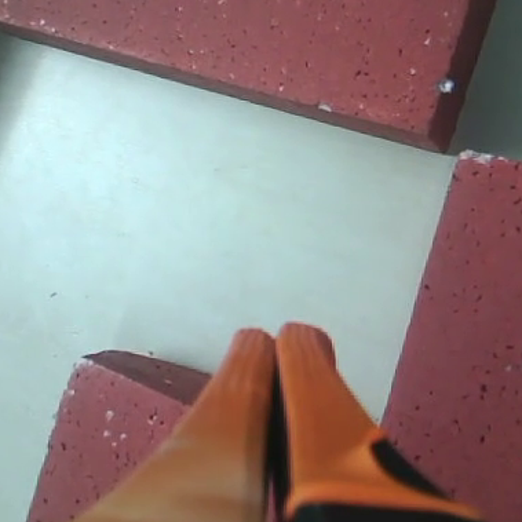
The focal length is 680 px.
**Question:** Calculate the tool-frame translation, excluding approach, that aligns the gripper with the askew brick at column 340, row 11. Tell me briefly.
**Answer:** Shift 0.024 m to the right and 0.049 m up.

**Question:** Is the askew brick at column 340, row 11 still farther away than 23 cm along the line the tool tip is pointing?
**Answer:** No

